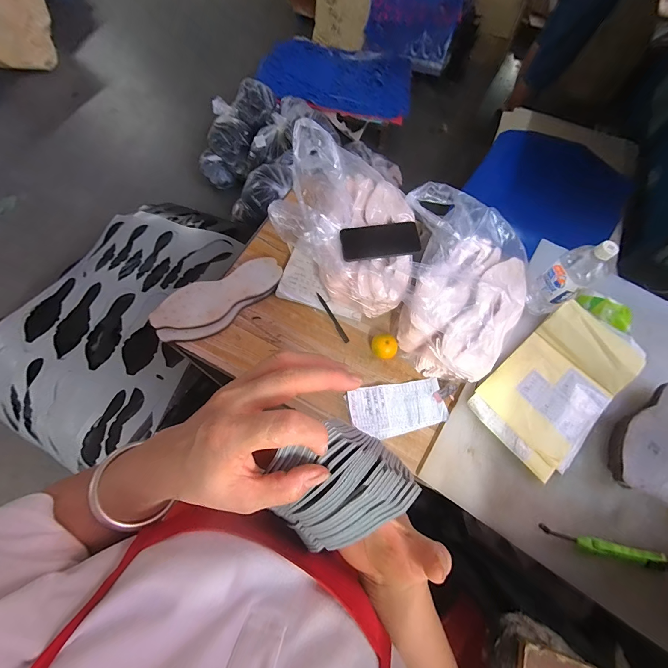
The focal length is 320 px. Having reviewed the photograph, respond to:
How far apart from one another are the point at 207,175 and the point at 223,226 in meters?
0.64

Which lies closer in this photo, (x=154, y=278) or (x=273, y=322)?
(x=273, y=322)

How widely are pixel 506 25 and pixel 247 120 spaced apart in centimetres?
164.6

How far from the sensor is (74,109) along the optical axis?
6.330 feet

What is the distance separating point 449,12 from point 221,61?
4.529ft

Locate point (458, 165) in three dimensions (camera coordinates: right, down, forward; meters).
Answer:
(0.716, -0.971, 1.851)

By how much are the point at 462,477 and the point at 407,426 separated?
0.14 metres

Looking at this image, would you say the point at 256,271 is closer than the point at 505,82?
Yes

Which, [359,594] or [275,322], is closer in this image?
[359,594]

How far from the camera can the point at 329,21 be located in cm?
187.1

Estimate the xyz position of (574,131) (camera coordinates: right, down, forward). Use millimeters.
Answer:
(1096, -919, 1460)

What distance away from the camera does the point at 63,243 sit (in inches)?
65.59

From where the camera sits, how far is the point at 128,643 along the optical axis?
17.6 cm

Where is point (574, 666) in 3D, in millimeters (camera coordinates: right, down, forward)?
(274, 378, 365)

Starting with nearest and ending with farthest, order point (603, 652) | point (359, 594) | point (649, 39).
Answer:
point (359, 594), point (603, 652), point (649, 39)

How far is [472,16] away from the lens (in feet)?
6.36

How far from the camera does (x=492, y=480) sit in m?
0.61

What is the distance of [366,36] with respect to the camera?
198.1 cm

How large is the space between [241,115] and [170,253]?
1.03 m

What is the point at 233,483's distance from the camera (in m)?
0.20

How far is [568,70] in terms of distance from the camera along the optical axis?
1.59 m

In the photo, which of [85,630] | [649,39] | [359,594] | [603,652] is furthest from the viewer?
[649,39]

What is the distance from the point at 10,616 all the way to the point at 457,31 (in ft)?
9.48
